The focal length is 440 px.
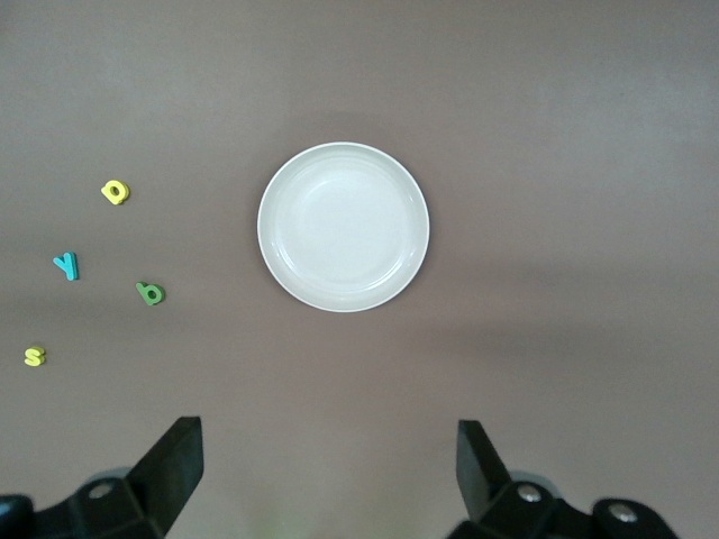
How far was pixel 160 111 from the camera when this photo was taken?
1.623ft

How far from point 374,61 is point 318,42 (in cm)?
6.5

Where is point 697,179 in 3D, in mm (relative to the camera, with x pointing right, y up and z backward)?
(395, 109, -508)

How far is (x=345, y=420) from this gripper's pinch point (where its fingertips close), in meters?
0.449

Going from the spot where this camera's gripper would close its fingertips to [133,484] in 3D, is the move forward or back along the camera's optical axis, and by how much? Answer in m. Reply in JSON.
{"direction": "back", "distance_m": 0.050}

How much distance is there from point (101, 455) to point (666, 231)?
0.803 m

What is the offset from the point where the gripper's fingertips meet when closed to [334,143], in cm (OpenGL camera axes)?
(-2.0, 20.1, -31.4)

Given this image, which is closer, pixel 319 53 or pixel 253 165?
pixel 319 53

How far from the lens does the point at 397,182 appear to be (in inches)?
19.70

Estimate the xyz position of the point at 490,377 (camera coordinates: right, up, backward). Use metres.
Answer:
(0.168, -0.140, -0.571)

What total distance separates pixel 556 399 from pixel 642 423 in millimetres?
126

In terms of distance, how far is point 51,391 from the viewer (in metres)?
0.583

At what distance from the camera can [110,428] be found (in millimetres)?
596

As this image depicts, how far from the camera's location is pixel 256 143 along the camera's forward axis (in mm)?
503

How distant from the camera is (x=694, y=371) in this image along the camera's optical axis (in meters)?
0.566

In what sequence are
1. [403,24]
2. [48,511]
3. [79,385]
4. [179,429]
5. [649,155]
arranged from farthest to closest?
[79,385], [649,155], [403,24], [179,429], [48,511]

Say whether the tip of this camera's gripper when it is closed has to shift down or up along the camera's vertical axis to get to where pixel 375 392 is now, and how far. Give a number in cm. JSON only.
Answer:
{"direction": "down", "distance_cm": 10.1}

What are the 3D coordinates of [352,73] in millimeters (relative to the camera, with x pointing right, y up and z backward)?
(-11, 221, -483)

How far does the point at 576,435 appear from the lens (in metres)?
0.590

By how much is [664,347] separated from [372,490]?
437mm

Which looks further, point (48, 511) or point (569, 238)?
point (569, 238)

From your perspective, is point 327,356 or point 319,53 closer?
point 319,53

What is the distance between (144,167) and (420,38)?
0.350 meters

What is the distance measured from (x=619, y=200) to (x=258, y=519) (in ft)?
2.138

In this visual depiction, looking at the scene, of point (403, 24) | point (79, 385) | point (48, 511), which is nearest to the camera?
point (48, 511)

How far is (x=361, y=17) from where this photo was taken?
1.539 ft

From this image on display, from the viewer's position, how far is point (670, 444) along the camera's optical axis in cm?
59.1
